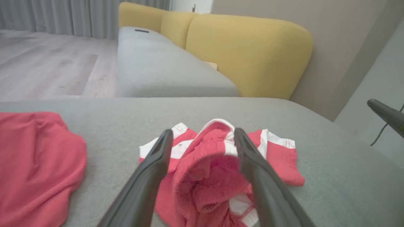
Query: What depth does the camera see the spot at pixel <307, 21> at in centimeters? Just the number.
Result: 83.0
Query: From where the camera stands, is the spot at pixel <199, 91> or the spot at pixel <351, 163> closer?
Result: spot at pixel <351, 163>
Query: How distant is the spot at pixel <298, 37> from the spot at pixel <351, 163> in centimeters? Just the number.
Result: 61.0
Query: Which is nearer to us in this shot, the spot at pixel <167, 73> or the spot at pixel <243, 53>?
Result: spot at pixel <167, 73>
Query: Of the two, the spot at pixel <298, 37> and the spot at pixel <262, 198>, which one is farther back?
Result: spot at pixel <298, 37>
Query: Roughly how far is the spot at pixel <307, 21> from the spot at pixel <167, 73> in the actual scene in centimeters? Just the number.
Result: 83.4
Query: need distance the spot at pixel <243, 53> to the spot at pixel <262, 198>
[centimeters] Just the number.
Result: 89.7
